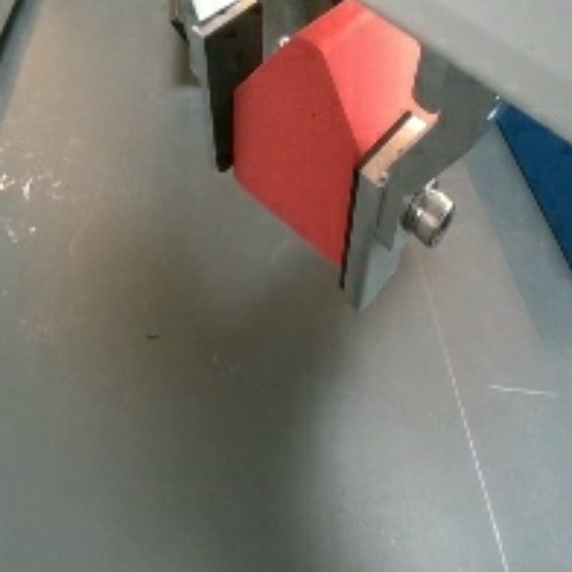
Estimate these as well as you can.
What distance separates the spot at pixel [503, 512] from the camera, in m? 0.177
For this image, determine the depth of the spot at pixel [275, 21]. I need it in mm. 338
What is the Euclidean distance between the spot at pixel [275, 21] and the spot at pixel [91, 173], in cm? 16.5
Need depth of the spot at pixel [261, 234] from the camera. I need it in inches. 9.5
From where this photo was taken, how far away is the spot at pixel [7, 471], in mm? 170
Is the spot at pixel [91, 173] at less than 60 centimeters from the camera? yes
